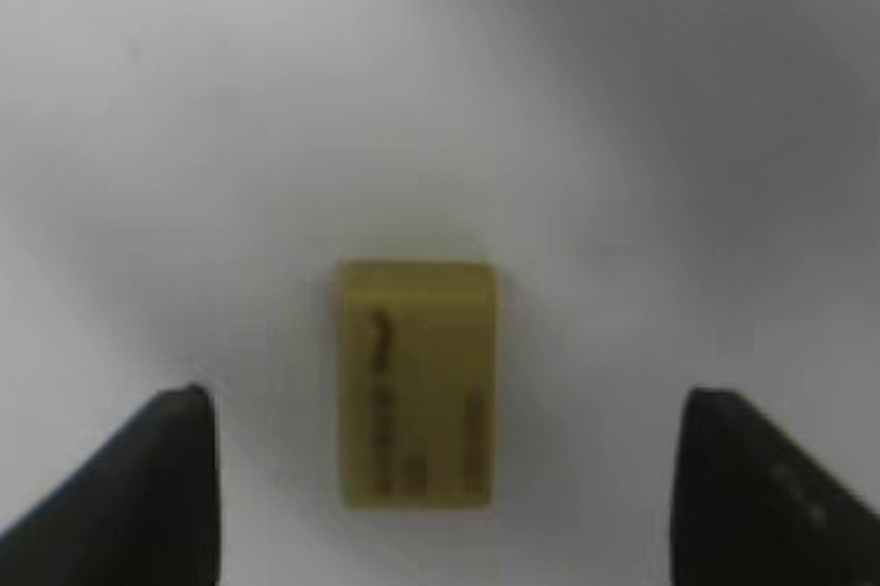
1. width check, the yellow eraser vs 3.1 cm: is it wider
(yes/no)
no
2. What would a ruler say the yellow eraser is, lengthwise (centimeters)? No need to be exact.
about 3 cm
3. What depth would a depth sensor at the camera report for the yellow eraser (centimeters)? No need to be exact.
about 15 cm
